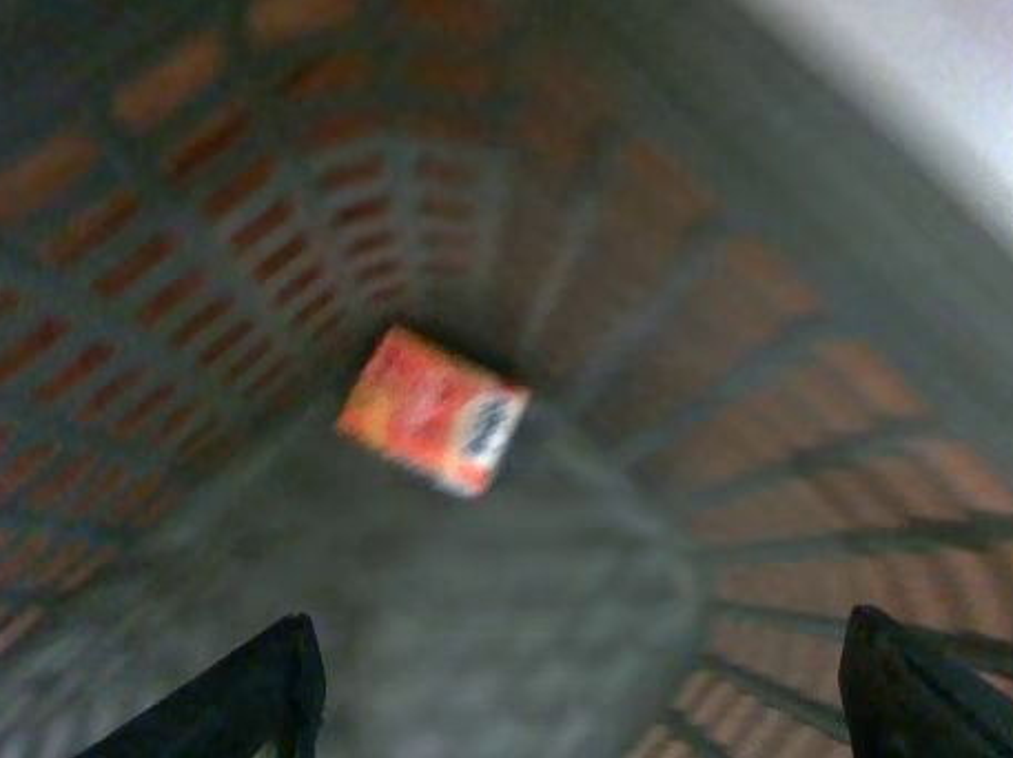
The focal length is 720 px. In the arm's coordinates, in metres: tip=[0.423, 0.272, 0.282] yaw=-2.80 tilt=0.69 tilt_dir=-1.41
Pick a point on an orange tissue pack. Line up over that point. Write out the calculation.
Orange tissue pack: at (431, 413)
Spot straight below the gripper: (506, 581)
Error right in the image ≈ -0.037 m
Error up in the image ≈ 0.077 m
Image right, in the arm's axes = (cos(yaw), sin(yaw)) = (cos(-2.80), sin(-2.80)) = (-0.942, -0.335)
Image up, in the arm's axes = (-sin(yaw), cos(yaw)) = (0.335, -0.942)
Move = error right × image right + error up × image up = -0.037 × (-0.942, -0.335) + 0.077 × (0.335, -0.942) = (0.061, -0.060) m
Target = tip + move = (0.423, 0.272) + (0.061, -0.060) = (0.484, 0.212) m
Distance to move = √(0.061² + (-0.060)²) = 0.086 m
Lined up to begin with (within 0.02 m)? 0.086 ≥ 0.02, so no
